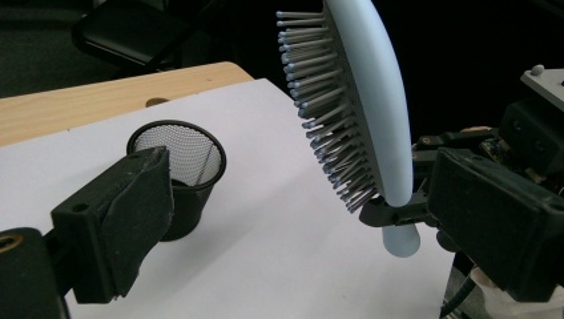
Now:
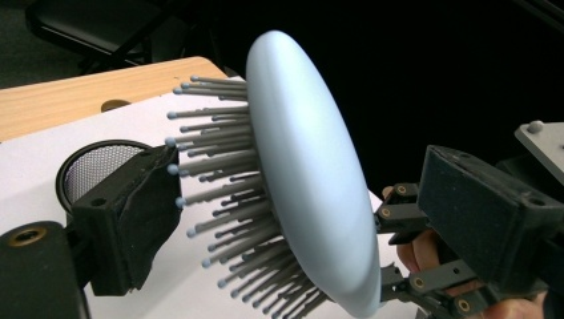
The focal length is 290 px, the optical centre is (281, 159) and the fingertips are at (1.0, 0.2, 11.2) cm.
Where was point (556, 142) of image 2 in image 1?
[557, 80]
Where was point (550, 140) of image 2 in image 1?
[552, 79]
